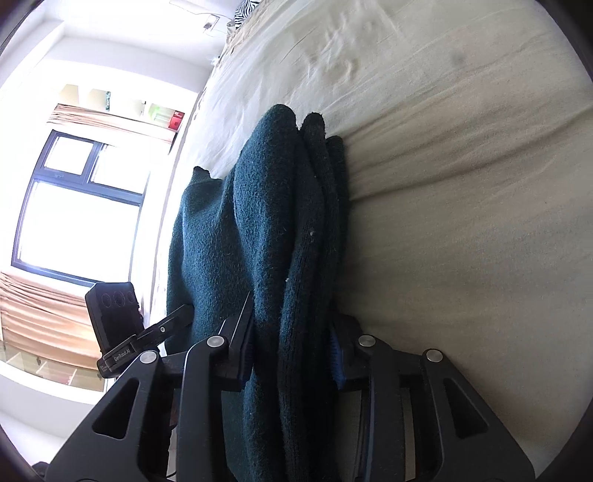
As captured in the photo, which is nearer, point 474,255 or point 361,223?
point 474,255

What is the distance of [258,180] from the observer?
10.3cm

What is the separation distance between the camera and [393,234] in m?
0.089

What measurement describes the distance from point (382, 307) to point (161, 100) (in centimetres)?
238.0

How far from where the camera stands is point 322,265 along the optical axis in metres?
0.093

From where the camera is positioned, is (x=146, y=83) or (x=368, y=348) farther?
(x=146, y=83)

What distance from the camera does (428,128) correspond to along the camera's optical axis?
0.079m

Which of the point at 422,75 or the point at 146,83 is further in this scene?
the point at 146,83

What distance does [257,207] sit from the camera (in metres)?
0.103

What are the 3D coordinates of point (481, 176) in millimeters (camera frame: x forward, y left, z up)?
(60, -71, 23)

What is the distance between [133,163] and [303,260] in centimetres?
280.1

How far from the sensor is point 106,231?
182.7 centimetres

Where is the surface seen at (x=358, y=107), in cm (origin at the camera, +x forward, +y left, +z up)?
(11.4, -4.0, 7.7)

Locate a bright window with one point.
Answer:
[77, 207]

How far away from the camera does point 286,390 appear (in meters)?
0.079

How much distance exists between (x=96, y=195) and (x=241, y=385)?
2.734 metres

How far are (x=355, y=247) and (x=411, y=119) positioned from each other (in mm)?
68

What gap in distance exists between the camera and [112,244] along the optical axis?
6.074 feet
